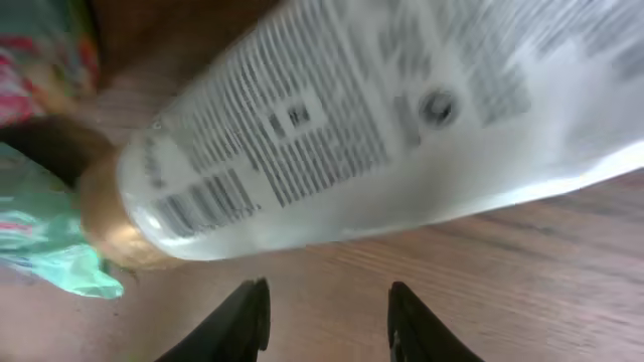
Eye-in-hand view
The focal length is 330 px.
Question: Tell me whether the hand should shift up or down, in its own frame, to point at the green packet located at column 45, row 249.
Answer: down

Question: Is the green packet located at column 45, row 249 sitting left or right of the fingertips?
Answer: left

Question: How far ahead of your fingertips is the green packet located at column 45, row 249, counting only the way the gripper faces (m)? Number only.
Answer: 0.055

